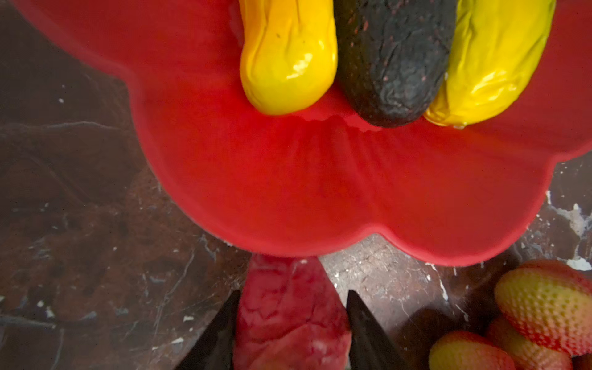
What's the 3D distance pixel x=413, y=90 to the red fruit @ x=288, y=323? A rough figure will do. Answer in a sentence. As the crow flies, pixel x=413, y=90 to the red fruit @ x=288, y=323 is 4 in.
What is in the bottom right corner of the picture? There is a cluster of bumpy red and yellow-green fruits that look like lychees.
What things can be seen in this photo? Red bowl, yellow and black produce, bumpy reddish fruits, red object, gripper fingers
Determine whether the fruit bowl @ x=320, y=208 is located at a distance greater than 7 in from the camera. no
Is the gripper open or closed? Partly open, around an object
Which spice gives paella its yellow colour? Saffron
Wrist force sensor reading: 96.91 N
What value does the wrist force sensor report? 96.91 N
